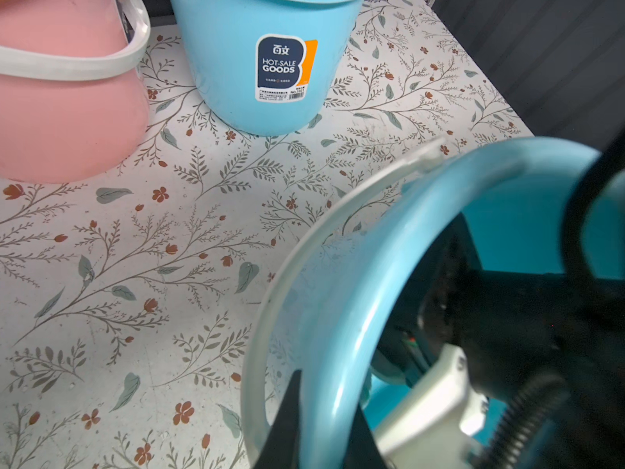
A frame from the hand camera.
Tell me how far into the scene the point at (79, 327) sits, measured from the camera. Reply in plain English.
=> The z-distance from the camera to the point at (79, 327) is 23.3 centimeters.
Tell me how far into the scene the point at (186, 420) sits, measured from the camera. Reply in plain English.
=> The z-distance from the camera to the point at (186, 420) is 22.6 centimeters.
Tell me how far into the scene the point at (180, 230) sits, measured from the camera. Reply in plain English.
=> The z-distance from the camera to the point at (180, 230) is 27.9 centimeters.
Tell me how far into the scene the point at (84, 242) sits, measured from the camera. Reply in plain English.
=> The z-distance from the camera to the point at (84, 242) is 25.6 centimeters.
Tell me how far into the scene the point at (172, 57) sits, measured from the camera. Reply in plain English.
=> The z-distance from the camera to the point at (172, 57) is 35.4 centimeters.
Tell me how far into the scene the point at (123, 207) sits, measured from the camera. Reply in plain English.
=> The z-distance from the camera to the point at (123, 207) is 27.4 centimeters.
